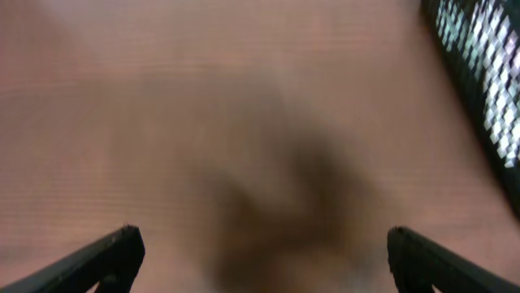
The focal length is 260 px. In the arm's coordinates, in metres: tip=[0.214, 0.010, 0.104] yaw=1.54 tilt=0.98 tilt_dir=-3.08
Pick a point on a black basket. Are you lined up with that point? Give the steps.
Black basket: pixel (474, 25)
Where the gripper would land if it went straight down: (281, 268)
Error right in the picture ≈ 0.163 m
Error up in the picture ≈ 0.171 m
Picture right, in the arm's axes = (cos(yaw), sin(yaw)) = (cos(1.54), sin(1.54)) = (0.031, 1.000)
Picture up, in the arm's axes = (-sin(yaw), cos(yaw)) = (-1.000, 0.031)
Move = error right × picture right + error up × picture up = 0.163 × (0.031, 1.000) + 0.171 × (-1.000, 0.031) = (-0.166, 0.168) m
Goal = tip + move = (0.214, 0.010) + (-0.166, 0.168) = (0.048, 0.178) m
Length of the move = √((-0.166)² + 0.168²) = 0.236 m
Lined up (within 0.02 m)? 0.236 ≥ 0.02, so no
